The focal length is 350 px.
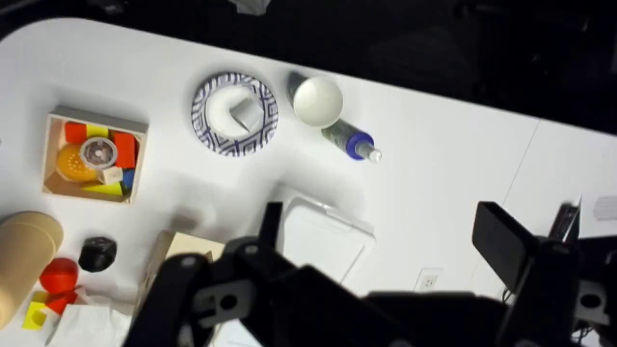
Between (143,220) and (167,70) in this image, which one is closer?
(167,70)

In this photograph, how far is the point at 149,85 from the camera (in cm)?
59.1

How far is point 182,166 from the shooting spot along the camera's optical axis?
0.656 metres

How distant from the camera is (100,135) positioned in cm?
57.9

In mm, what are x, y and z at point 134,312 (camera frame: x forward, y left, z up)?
(703, 353, -274)

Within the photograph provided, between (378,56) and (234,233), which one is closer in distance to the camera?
(234,233)

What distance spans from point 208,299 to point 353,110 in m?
0.647

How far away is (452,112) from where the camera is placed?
801 millimetres

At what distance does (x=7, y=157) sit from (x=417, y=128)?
756 millimetres

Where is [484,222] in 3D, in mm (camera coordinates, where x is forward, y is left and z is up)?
(149, -73, -20)

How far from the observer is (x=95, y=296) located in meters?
0.682

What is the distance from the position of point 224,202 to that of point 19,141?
342 mm

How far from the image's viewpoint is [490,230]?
0.474ft

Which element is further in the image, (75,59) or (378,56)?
(378,56)

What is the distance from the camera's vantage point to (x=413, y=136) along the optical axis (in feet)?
2.592

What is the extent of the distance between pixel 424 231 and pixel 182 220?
0.587m

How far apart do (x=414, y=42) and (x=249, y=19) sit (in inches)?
27.18

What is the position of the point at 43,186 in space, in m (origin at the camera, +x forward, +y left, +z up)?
(0.548, 0.416, -0.018)

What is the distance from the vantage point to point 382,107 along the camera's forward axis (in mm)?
741

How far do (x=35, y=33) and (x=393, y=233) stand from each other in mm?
790

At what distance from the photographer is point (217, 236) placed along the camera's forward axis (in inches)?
28.74

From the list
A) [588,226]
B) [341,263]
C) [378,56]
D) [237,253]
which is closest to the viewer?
[237,253]

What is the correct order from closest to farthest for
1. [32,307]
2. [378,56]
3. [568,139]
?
[32,307]
[568,139]
[378,56]
